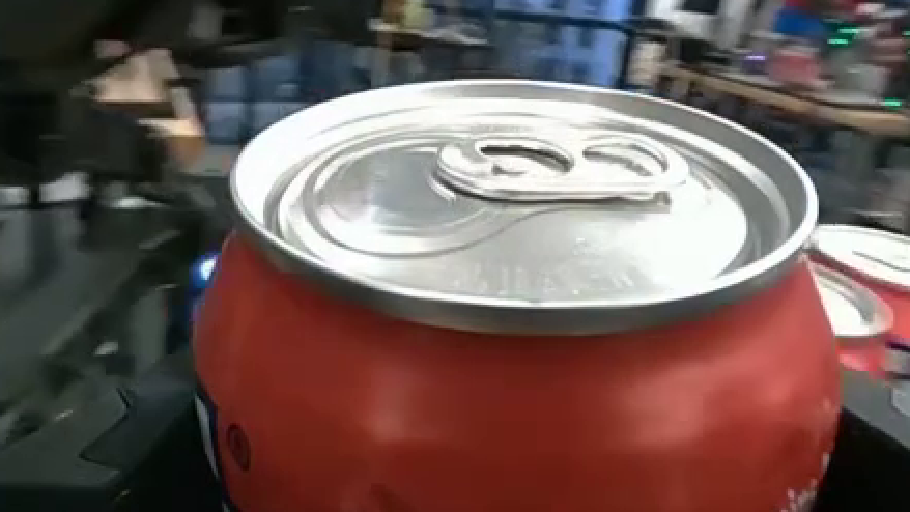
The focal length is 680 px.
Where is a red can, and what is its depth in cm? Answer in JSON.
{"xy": [855, 305], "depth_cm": 18.2}
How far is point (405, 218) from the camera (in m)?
0.073
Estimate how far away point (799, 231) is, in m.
0.070
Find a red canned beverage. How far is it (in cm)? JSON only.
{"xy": [513, 340], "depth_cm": 5.9}
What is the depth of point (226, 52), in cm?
22.0
